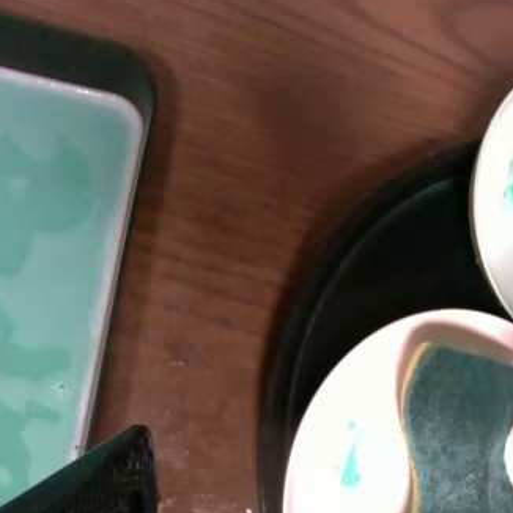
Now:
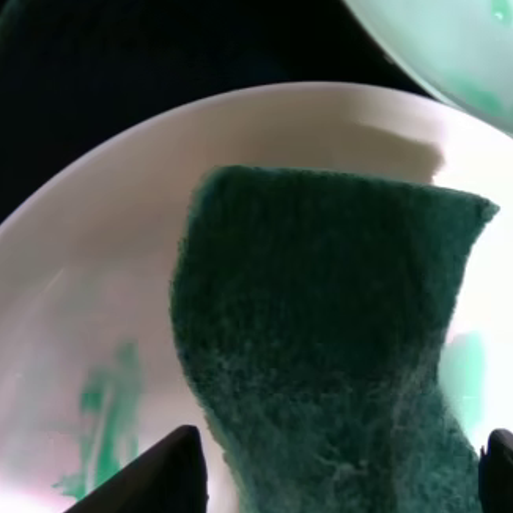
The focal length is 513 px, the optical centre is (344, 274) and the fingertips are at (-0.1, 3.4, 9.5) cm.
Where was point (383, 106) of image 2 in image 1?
[497, 327]
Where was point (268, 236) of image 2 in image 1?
[455, 377]
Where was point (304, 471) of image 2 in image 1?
[454, 474]
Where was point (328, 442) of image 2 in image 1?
[466, 463]
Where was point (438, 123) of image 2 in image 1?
out of view
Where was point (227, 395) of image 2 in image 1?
[425, 438]
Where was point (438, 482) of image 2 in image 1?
[502, 498]
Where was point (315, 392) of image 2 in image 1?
[463, 442]
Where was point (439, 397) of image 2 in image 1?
[504, 461]
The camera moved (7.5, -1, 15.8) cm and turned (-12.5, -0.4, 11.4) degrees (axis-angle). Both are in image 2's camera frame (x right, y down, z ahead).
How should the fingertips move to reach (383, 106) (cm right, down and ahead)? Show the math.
Same point in image 1: (497, 327)
Lens distortion: small
Corrected for the turn = (497, 327) rotated by (12.5, 0.4, -11.4) degrees = (498, 183)
Disparity in x = 498 − 383 = 115 px
Pixels from centre = 498 − 344 = 154 px
Depth = (focal length × move right − pixels from centre × move ahead) / disparity = (513 × 7.5 − 154 × 15.8) / 115 = (3847.5 − 2433.2) / 115 = 1414.3 / 115 = 12.3 cm
Right of the camera = (x − centre x) × depth / focal length = (383 − 344) × 12.3 / 513 = 0.9 cm
Down from the camera = (y − centre y) × depth / focal length = (106 − 274) × 12.3 / 513 = -4.0 cm
From the fingertips = (right, down, depth) − fingertips = (0.9, -4.0, 12.3) − (-0.1, 3.4, 9.5) = (1.0, -7.4, 2.8) cm
Would closing now pinch that exact spot? no
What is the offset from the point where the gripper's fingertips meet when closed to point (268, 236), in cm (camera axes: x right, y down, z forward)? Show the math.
Same point in image 1: (455, 377)
Lens distortion: small
Corrected for the turn = (455, 377) rotated by (12.5, 0.4, -11.4) degrees = (464, 241)
Disparity in x = 464 − 268 = 196 px
Pixels from centre = 464 − 344 = 120 px
Depth = (focal length × move right − pixels from centre × move ahead) / disparity = (513 × 7.5 − 120 × 15.8) / 196 = (3847.5 − 1896) / 196 = 1951.5 / 196 = 10.0 cm
Right of the camera = (x − centre x) × depth / focal length = (268 − 344) × 10.0 / 513 = -1.5 cm
Down from the camera = (y − centre y) × depth / focal length = (236 − 274) × 10.0 / 513 = -0.7 cm
From the fingertips = (right, down, depth) − fingertips = (-1.5, -0.7, 10.0) − (-0.1, 3.4, 9.5) = (-1.4, -4.1, 0.5) cm
Would closing now pinch that exact spot? no
